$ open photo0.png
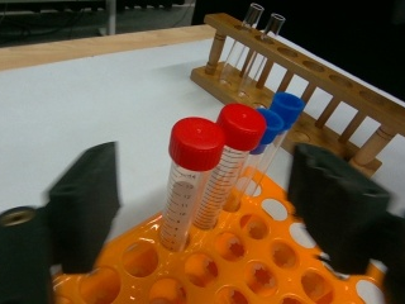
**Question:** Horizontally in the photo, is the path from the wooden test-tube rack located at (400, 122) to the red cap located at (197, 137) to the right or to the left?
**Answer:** Left

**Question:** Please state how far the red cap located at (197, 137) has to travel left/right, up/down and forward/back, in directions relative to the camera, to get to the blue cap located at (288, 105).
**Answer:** Right 2.0 inches, then up 0.7 inches, then forward 1.7 inches

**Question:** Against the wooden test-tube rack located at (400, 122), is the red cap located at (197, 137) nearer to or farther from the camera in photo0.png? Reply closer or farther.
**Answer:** Closer

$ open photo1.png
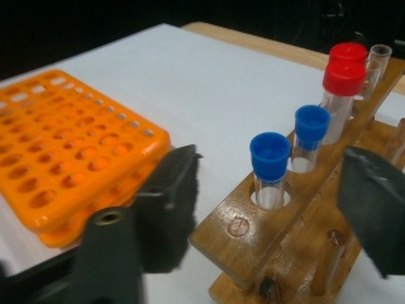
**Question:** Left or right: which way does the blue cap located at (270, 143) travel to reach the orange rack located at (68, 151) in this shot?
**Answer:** Left

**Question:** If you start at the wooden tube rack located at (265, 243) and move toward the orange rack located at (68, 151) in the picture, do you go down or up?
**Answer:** Up

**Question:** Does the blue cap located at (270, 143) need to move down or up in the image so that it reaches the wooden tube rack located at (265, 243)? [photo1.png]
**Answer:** Down

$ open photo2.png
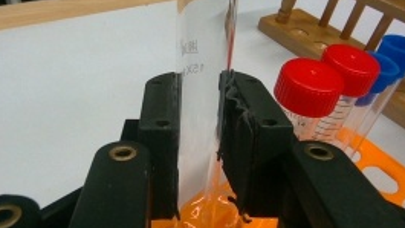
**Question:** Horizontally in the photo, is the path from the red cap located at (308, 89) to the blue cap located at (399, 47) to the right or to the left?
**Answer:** Right

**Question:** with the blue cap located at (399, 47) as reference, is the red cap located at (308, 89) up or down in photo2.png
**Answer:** Down

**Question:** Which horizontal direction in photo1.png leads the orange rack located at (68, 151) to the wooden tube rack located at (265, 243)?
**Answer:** Right

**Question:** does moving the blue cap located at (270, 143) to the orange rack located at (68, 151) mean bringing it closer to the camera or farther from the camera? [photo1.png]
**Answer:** Farther

